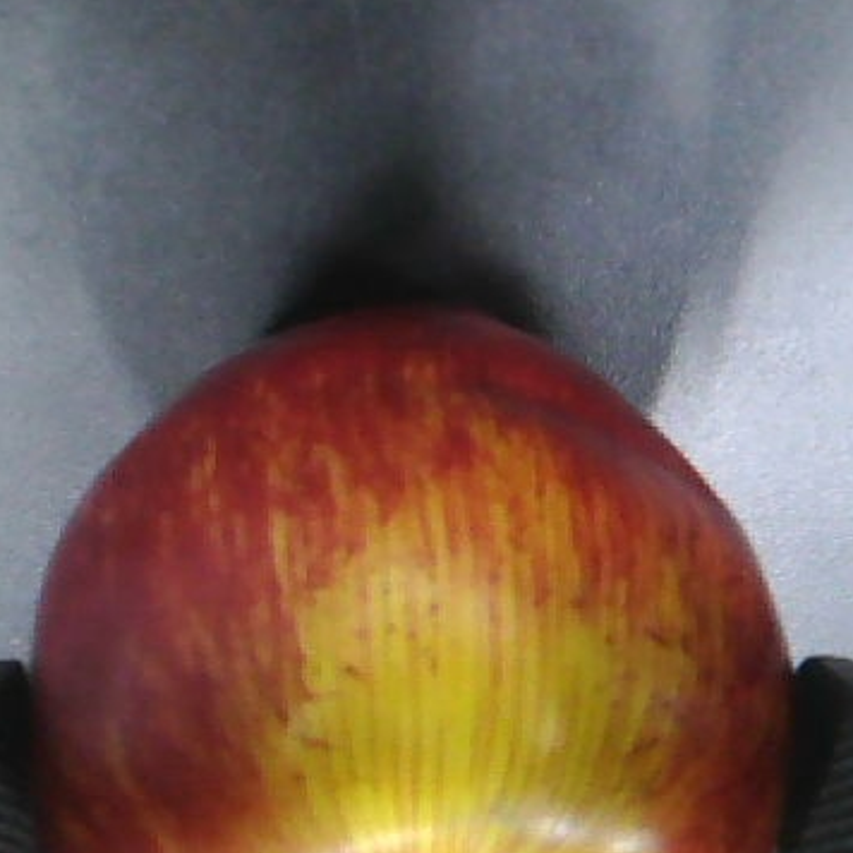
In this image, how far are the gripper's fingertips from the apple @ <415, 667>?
Estimated at 31 millimeters.

